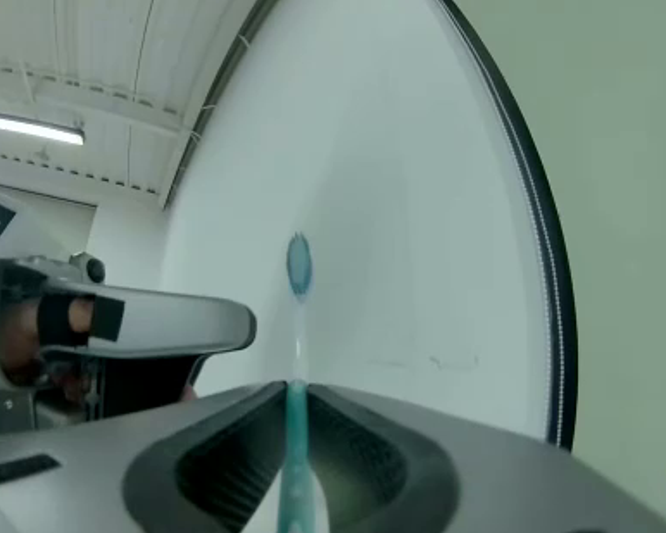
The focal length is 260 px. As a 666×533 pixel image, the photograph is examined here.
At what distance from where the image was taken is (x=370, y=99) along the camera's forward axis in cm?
32.5

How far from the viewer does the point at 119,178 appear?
8.553 ft

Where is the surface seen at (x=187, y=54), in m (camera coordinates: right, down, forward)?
(-0.956, -1.450, 1.298)

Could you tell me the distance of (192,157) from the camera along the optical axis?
6.846 ft

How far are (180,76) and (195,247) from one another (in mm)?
1440

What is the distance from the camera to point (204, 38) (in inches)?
47.80

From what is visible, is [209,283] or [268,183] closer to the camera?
[268,183]

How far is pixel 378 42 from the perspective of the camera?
32.6 centimetres

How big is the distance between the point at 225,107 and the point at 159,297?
1597 mm

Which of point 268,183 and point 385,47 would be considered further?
point 268,183

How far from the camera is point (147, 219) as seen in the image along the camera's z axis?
3081 millimetres

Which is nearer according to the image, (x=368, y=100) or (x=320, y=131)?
(x=368, y=100)

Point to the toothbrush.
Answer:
(299, 457)

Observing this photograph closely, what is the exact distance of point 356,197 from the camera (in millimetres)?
320

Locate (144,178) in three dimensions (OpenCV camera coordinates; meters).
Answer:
(-2.352, -1.110, 2.681)

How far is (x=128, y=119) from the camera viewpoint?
160.4 cm

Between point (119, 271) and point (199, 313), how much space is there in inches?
146.35

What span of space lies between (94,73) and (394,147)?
8.128 ft
